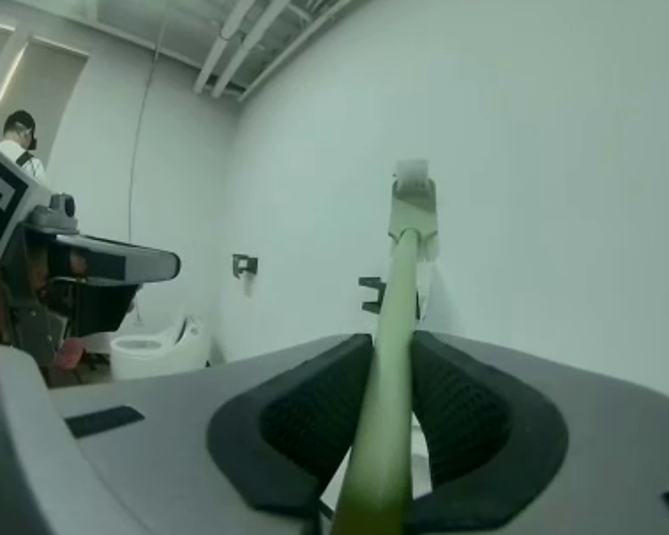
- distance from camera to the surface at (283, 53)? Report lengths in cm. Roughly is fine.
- 152 centimetres
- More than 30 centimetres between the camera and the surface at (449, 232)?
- Yep
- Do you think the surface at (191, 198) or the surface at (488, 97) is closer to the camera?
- The surface at (488, 97)
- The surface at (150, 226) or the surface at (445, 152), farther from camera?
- The surface at (150, 226)
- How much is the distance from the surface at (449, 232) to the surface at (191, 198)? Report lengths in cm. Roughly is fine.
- 240 centimetres
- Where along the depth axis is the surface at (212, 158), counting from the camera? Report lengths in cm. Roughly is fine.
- 241 centimetres
